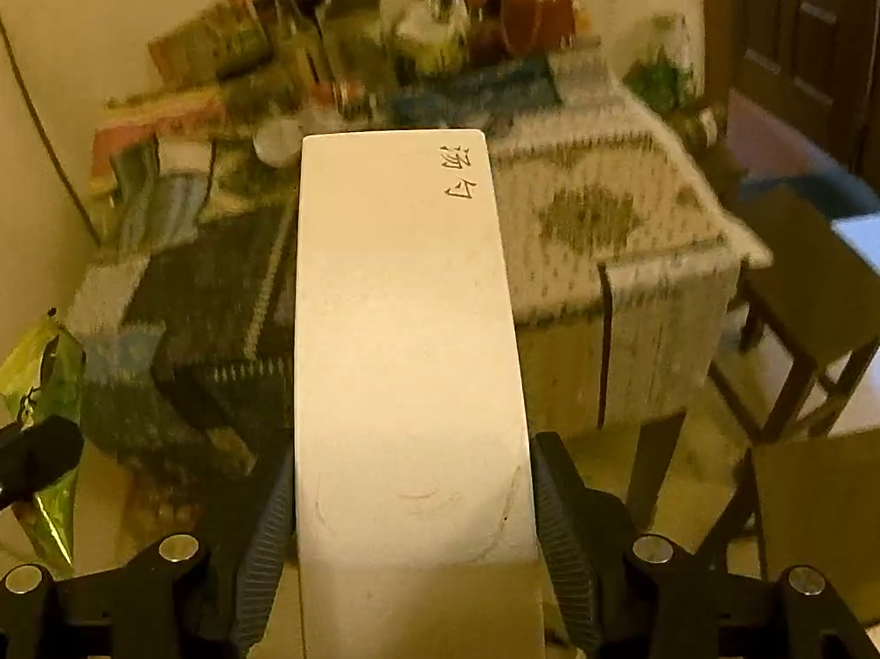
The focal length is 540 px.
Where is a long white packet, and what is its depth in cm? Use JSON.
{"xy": [416, 434], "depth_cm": 11.1}
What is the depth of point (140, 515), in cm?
104.3
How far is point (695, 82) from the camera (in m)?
0.961
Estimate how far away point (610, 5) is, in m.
0.873
